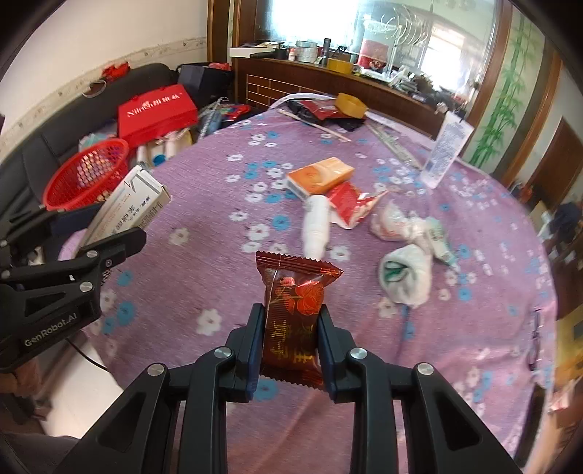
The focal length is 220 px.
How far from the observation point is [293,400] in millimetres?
155

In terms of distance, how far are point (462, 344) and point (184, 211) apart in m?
0.39

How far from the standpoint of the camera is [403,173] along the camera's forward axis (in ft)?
1.25

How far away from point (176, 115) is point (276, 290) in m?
0.95

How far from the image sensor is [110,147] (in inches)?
12.78

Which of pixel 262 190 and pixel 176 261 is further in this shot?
pixel 262 190

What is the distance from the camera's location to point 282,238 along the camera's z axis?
0.26 metres

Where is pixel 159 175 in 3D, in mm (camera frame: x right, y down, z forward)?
(-205, -122, 300)

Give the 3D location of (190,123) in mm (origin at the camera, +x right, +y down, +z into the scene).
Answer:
(-422, -555, 784)

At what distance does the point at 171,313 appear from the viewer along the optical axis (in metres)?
0.19

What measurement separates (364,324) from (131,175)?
0.814ft

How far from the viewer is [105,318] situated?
16.7cm

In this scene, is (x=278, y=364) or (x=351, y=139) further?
(x=351, y=139)

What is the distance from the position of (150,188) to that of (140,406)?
0.461 feet

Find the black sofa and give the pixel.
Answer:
(84, 98)

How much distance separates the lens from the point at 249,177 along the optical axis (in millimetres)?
315

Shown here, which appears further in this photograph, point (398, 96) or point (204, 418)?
point (398, 96)

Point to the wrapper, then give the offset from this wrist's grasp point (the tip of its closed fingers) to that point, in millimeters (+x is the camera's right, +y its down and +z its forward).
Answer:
(293, 314), offset (2, -7, -23)

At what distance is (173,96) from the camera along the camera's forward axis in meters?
0.75
